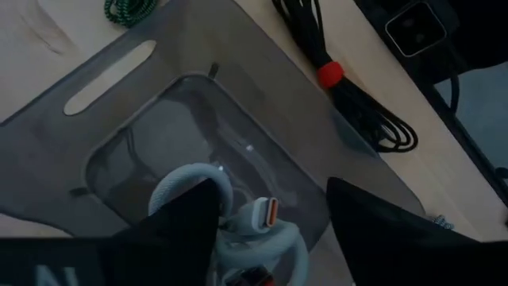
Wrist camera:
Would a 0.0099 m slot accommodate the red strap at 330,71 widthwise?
no

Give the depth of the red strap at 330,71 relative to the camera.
Close to 22.6 cm.

